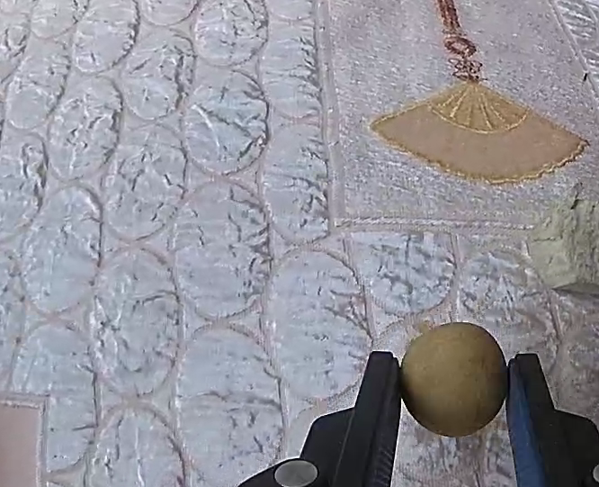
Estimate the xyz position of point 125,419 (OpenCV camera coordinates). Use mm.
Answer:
(-52, 49, 148)

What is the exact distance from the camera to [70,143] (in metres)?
0.189

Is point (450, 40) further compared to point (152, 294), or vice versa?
point (450, 40)

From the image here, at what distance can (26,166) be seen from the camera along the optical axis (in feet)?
0.609

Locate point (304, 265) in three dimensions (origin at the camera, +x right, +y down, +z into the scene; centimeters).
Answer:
(0.1, 0.6, 16.5)

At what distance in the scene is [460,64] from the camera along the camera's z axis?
195 mm

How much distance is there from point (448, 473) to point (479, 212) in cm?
8.2

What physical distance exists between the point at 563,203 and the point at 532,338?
4.2cm

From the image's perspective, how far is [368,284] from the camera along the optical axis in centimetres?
16.1

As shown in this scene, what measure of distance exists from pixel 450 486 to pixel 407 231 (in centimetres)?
7.7

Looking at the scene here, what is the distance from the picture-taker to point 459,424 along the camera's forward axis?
0.109 meters

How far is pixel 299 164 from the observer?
0.179m

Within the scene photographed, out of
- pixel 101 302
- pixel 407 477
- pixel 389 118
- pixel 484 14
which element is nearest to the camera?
pixel 407 477

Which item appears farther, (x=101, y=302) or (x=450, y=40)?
(x=450, y=40)

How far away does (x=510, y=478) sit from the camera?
135 millimetres

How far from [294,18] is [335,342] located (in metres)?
0.128

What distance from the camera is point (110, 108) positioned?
0.193 metres

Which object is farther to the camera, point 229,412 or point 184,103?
point 184,103

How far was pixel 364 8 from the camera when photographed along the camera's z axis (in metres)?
0.209

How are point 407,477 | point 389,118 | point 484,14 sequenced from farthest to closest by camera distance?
point 484,14 > point 389,118 > point 407,477

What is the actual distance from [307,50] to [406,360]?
13.0 centimetres

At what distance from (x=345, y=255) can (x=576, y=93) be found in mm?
112

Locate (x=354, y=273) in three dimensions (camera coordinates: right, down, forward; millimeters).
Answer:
(16, 9, 163)
